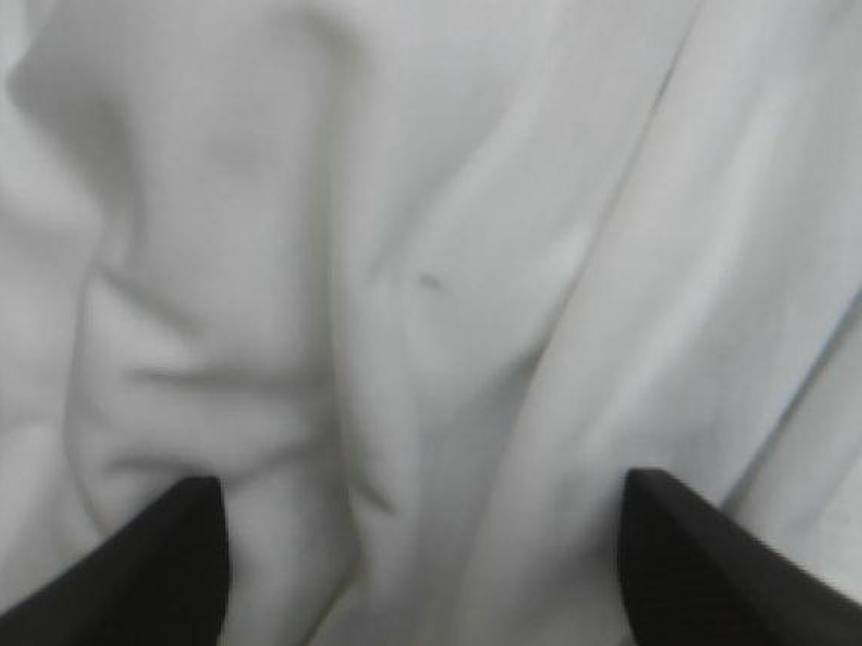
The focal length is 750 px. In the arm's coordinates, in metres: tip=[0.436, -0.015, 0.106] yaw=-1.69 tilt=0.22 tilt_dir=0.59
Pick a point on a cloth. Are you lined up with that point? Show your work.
Cloth: pixel (404, 267)
Where the gripper would land: (428, 522)
Offset right in the image ≈ -0.003 m
Offset up in the image ≈ 0.041 m
Image right, in the arm's axes = (cos(yaw), sin(yaw)) = (cos(-1.69), sin(-1.69)) = (-0.119, -0.993)
Image up, in the arm's axes = (-sin(yaw), cos(yaw)) = (0.993, -0.119)
Move = offset right · image right + offset up · image up = -0.003 · (-0.119, -0.993) + 0.041 · (0.993, -0.119) = (0.041, -0.002) m
New position = tip + move = (0.436, -0.015) + (0.041, -0.002) = (0.477, -0.017) m
Length of the move = √(0.041² + (-0.002)²) = 0.041 m
Lined up (within 0.02 m)? 0.041 ≥ 0.02, so no
